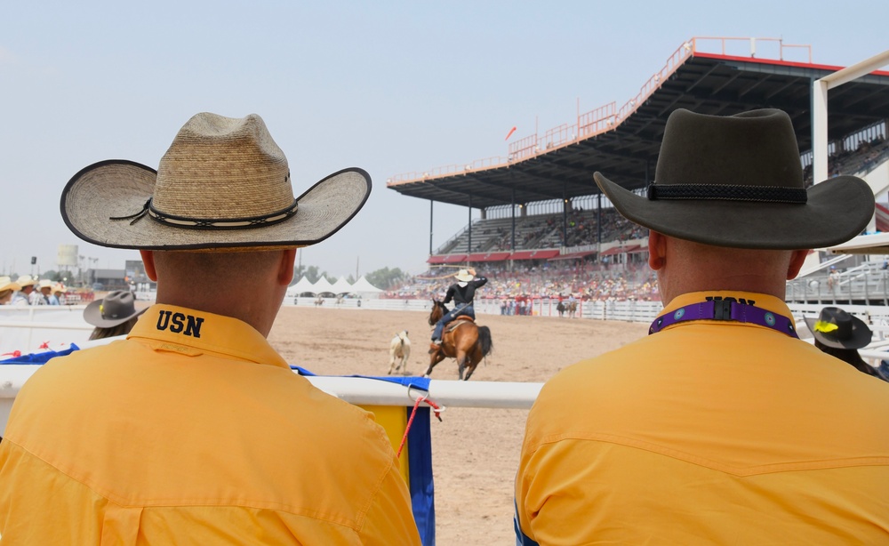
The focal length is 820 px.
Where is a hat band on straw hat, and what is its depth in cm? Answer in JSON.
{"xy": [212, 221], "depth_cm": 92.4}
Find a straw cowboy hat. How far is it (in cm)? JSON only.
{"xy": [208, 196], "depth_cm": 94.6}
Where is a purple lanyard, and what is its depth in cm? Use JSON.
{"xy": [724, 314], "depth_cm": 93.6}
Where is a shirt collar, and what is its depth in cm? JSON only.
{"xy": [204, 334], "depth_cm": 89.6}
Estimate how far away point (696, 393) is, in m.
0.866
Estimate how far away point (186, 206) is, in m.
0.946
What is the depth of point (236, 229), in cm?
93.0
